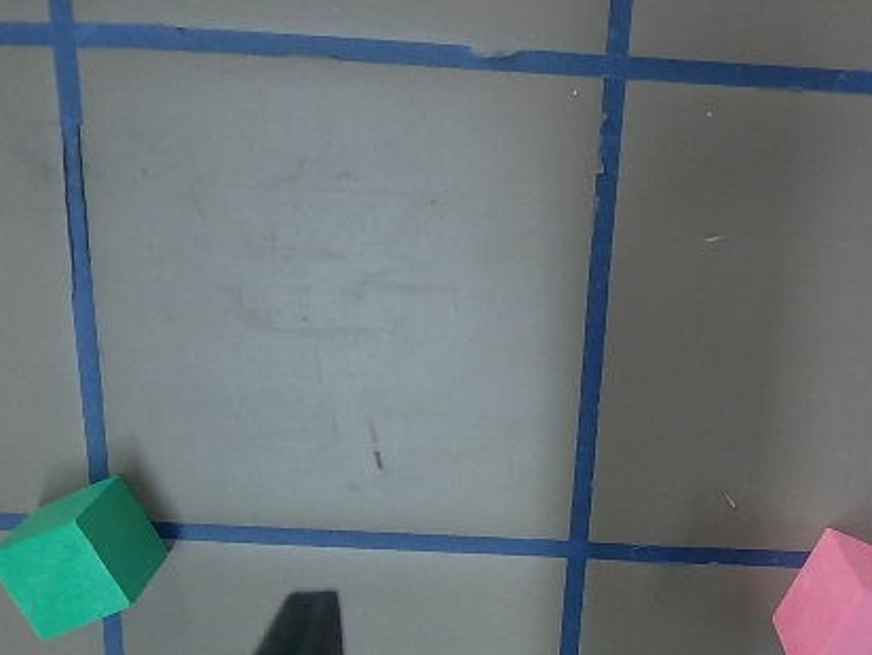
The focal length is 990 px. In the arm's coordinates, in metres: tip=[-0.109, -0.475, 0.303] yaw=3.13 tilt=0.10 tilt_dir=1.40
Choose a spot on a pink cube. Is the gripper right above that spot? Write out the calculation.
Pink cube: pixel (860, 626)
Where the gripper would land: (616, 249)
Error right in the picture: about 0.111 m
Error up in the picture: about -0.166 m
Picture right, in the arm's axes = (cos(yaw), sin(yaw)) = (cos(3.13), sin(3.13)) = (-1.000, 0.012)
Picture up, in the arm's axes = (-sin(yaw), cos(yaw)) = (-0.012, -1.000)
Move = error right * picture right + error up * picture up = 0.111 * (-1.000, 0.012) + (-0.166) * (-0.012, -1.000) = (-0.109, 0.167) m
Target = tip + move = (-0.109, -0.475) + (-0.109, 0.167) = (-0.218, -0.308) m
Length of the move = sqrt((-0.109)^2 + 0.167^2) = 0.199 m
Lined up (within 0.02 m)? 0.199 >= 0.02, so no
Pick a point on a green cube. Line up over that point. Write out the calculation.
Green cube: pixel (79, 554)
Where the gripper would land: (616, 249)
Error right in the picture: about -0.245 m
Error up in the picture: about -0.126 m
Picture right, in the arm's axes = (cos(yaw), sin(yaw)) = (cos(3.13), sin(3.13)) = (-1.000, 0.012)
Picture up, in the arm's axes = (-sin(yaw), cos(yaw)) = (-0.012, -1.000)
Move = error right * picture right + error up * picture up = -0.245 * (-1.000, 0.012) + (-0.126) * (-0.012, -1.000) = (0.247, 0.123) m
Target = tip + move = (-0.109, -0.475) + (0.247, 0.123) = (0.138, -0.352) m
Length of the move = sqrt(0.247^2 + 0.123^2) = 0.276 m
Lined up before moving (within 0.02 m)? 0.276 >= 0.02, so no
